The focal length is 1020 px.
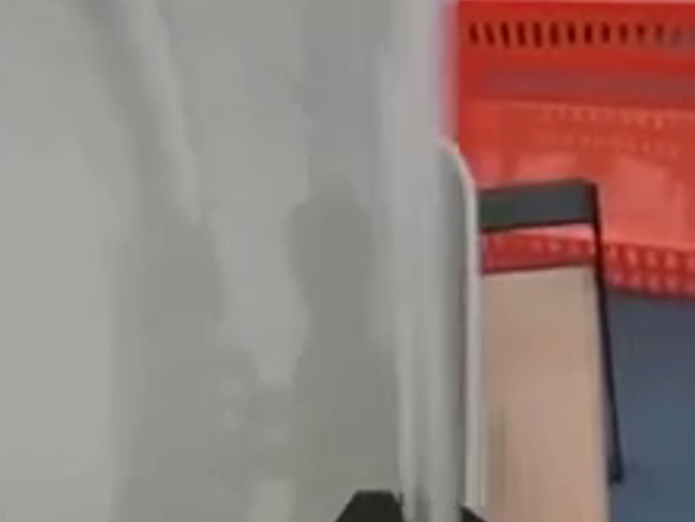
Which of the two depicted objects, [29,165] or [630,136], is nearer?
[29,165]

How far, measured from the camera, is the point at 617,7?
43.3cm

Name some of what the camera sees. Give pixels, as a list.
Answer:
- white basket [419,444]

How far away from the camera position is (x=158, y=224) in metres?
0.182

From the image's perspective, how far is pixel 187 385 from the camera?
0.179 metres

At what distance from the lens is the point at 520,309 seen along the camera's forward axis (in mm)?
258

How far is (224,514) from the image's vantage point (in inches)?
6.93

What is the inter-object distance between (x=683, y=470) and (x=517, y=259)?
15.3 cm

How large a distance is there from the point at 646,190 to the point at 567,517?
237 mm

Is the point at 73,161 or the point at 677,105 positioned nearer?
the point at 73,161

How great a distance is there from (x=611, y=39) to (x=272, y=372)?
1.030 feet

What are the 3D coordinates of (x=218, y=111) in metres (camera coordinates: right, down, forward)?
(-0.023, -0.026, 0.183)

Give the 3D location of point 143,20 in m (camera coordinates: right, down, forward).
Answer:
(-0.036, -0.042, 0.185)

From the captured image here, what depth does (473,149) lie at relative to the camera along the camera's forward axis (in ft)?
1.547

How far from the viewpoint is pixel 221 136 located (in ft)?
0.599

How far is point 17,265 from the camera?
183mm

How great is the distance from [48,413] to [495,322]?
120 millimetres
